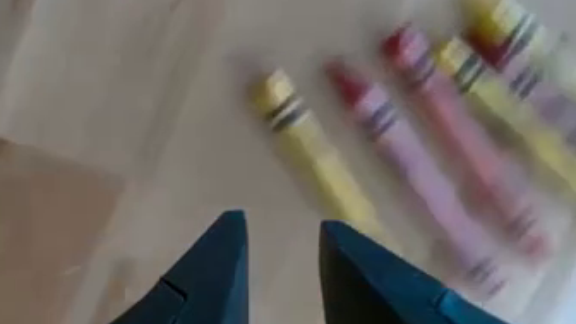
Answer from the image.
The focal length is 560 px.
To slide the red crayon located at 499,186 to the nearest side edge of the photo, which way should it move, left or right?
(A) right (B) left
A
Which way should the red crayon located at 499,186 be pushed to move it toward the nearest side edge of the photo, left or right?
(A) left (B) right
B
